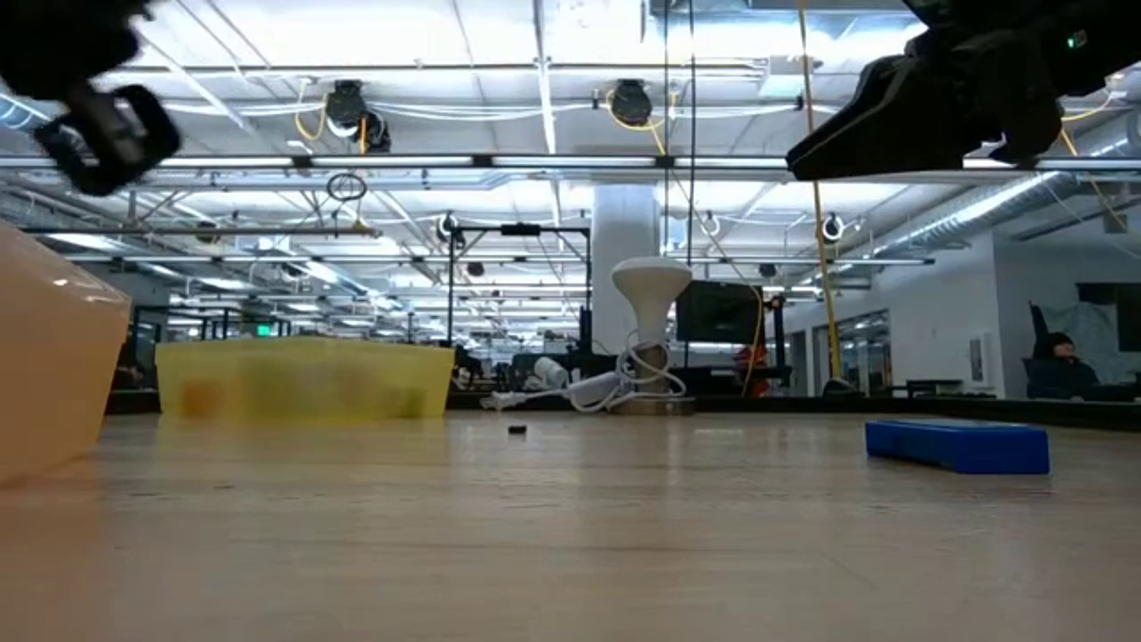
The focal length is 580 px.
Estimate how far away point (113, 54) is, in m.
0.257
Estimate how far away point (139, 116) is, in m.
0.296
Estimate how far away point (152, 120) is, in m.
0.302
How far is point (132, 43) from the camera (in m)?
0.264
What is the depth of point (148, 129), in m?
0.300
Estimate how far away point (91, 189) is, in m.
0.271
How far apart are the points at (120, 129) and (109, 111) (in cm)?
0.9
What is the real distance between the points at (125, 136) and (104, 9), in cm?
8.2
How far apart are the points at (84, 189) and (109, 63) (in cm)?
6.0
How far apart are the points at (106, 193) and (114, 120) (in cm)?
3.6
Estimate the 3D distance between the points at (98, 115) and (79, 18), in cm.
7.0
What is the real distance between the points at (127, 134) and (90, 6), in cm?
8.2
